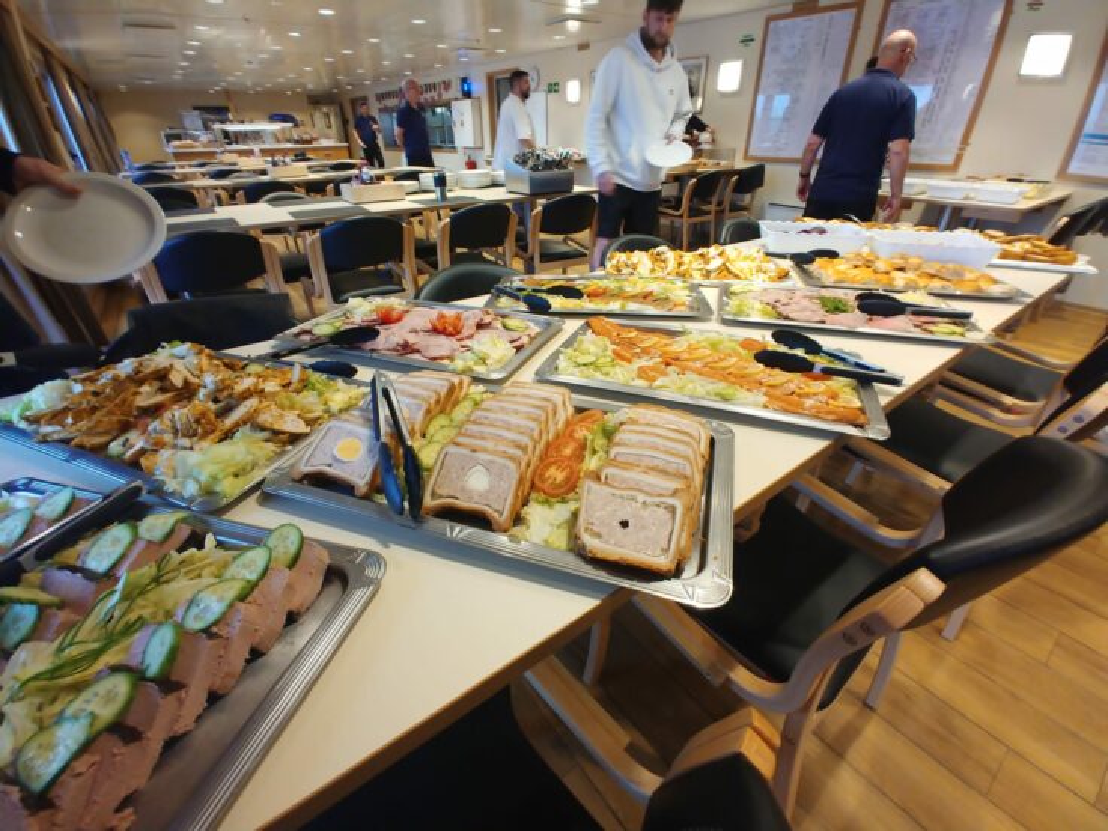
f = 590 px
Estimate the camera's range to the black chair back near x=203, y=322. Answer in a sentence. Along the camera's viewing axis, the black chair back near x=203, y=322 is 1.24 m out.
